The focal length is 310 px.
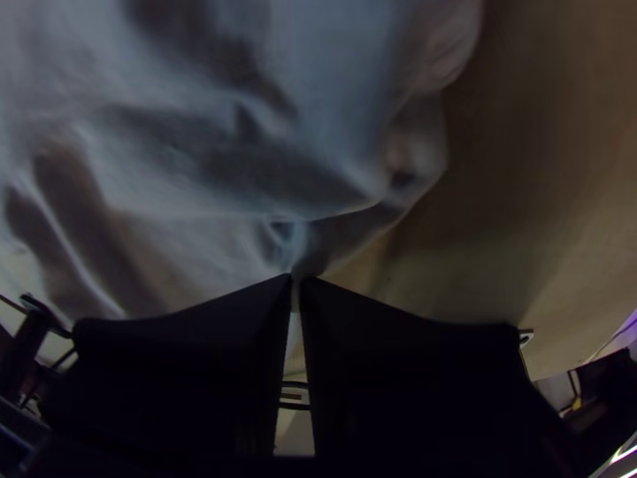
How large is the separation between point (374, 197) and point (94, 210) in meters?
0.106

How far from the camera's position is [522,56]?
6.6 cm

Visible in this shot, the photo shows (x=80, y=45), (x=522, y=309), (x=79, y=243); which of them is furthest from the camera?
(x=522, y=309)

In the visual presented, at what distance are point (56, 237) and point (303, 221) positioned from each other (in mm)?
108

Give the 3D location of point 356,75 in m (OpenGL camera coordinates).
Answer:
(0.010, 0.040, -0.067)

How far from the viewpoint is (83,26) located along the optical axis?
53 millimetres

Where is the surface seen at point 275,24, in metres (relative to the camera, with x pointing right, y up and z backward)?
(-0.010, 0.051, -0.059)

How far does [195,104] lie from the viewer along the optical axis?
7.4 cm

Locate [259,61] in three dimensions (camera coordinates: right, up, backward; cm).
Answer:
(-1.4, 4.5, -6.6)

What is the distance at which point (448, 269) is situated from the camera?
126 millimetres

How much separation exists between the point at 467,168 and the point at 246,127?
0.240 ft

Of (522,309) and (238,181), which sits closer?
(238,181)

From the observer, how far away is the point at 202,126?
0.078 metres

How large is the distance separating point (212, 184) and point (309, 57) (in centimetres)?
4.8

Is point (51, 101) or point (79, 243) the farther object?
point (79, 243)

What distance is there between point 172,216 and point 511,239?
5.43 inches

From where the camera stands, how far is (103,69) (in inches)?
2.52

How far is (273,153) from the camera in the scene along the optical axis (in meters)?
0.083

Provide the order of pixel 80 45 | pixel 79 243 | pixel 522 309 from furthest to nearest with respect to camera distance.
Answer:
pixel 522 309 > pixel 79 243 > pixel 80 45

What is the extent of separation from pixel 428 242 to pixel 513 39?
81 mm

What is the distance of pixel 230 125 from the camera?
0.255ft

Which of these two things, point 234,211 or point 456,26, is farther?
point 234,211

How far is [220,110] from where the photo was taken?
0.246 ft
